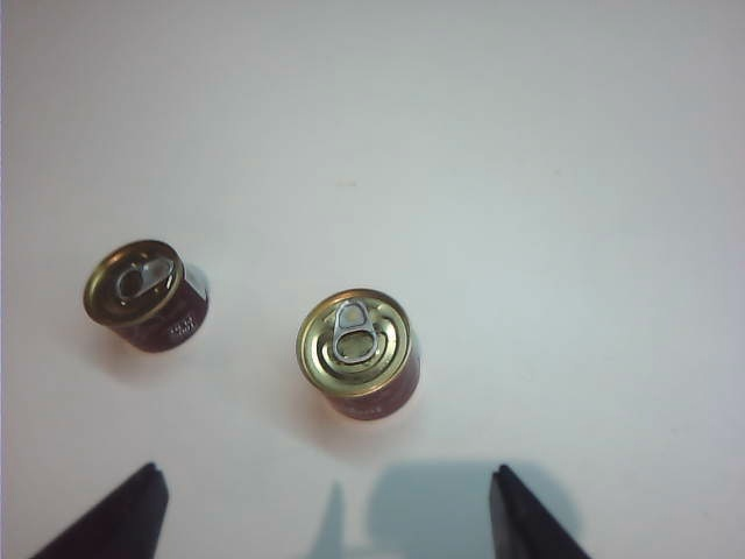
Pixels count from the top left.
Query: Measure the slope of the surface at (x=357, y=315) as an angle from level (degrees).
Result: 2
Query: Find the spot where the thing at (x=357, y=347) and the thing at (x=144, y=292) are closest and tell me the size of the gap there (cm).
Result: 8
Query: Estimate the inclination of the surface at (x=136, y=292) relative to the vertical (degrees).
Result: 89
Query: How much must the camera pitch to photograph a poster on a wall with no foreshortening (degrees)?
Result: 56
